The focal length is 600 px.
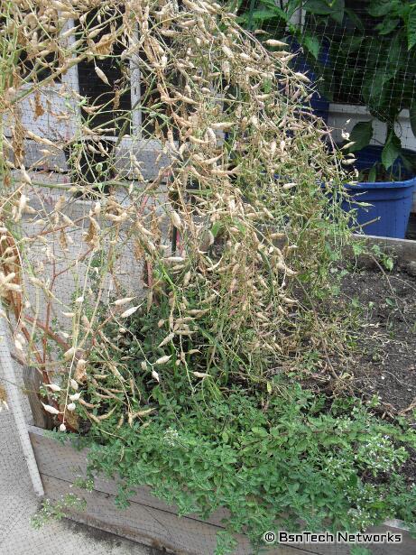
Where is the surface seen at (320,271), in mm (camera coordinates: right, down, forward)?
(476, -27, 2543)

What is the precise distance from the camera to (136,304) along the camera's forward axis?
8.64 ft

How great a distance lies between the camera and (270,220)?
2316 millimetres

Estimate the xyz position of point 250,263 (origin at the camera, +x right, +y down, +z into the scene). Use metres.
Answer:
(0.15, -0.05, 2.10)

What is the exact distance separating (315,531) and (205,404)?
1.79 ft

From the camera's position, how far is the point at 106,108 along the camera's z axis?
17.0ft

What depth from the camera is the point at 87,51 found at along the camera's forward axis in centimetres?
175

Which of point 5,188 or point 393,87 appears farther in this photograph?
point 393,87

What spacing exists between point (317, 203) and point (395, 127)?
2.60 metres

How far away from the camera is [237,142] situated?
6.95 feet

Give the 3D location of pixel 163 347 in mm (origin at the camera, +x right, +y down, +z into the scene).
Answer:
(-173, 276, 2361)

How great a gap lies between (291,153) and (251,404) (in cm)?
105

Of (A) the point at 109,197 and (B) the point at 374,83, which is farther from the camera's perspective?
(B) the point at 374,83

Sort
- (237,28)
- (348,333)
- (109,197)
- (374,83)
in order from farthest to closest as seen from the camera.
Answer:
(374,83) → (348,333) → (237,28) → (109,197)

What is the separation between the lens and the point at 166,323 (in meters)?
2.28

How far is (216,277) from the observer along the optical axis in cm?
223

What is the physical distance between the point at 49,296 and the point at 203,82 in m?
0.94

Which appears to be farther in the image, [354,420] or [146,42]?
[354,420]

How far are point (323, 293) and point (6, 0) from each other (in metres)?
1.68

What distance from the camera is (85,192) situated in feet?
5.78

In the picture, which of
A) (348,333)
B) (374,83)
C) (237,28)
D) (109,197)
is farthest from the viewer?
(374,83)

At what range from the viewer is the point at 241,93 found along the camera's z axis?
234 cm

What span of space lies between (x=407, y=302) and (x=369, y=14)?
235cm
